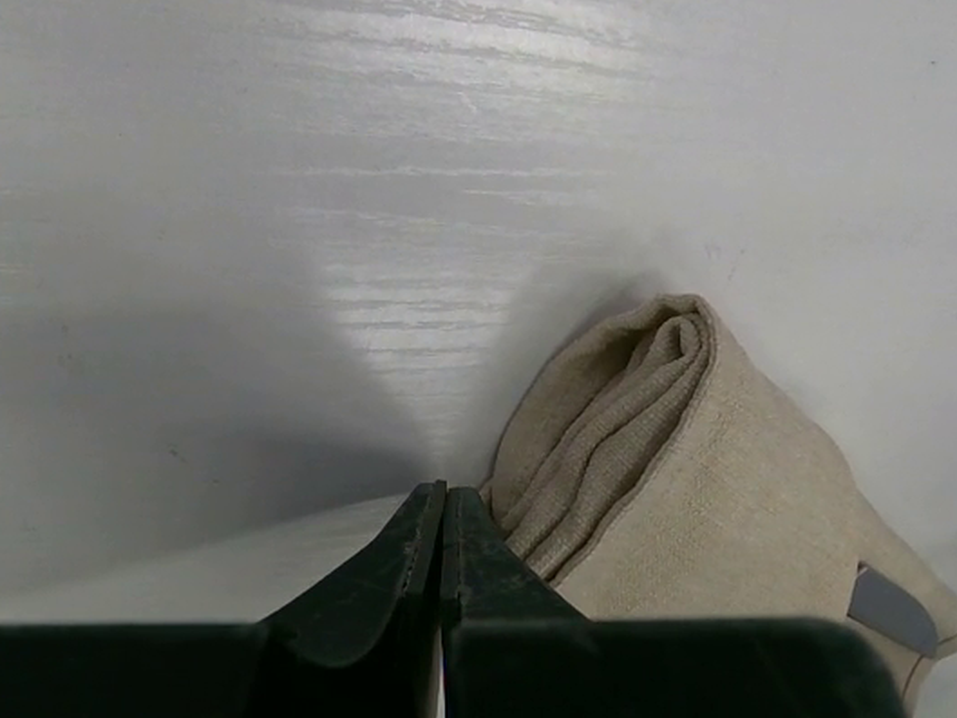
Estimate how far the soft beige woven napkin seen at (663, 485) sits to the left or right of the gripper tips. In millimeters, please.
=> right 44 mm
